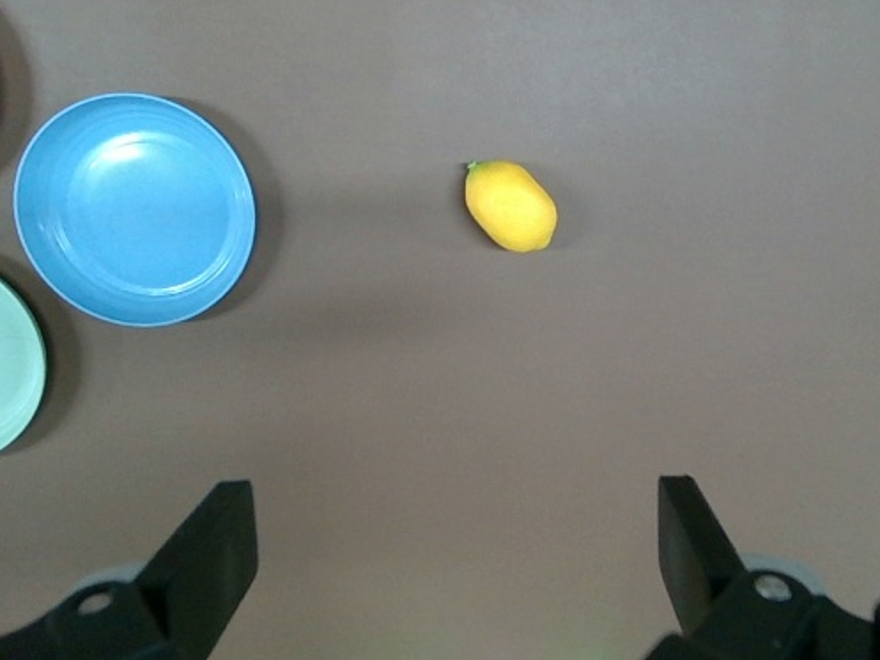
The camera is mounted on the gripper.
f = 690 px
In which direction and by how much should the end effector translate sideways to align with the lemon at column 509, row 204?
0.019 m right.

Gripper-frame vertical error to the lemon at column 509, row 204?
0.041 m up.

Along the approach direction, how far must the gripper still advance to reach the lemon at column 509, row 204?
Roughly 0.403 m.

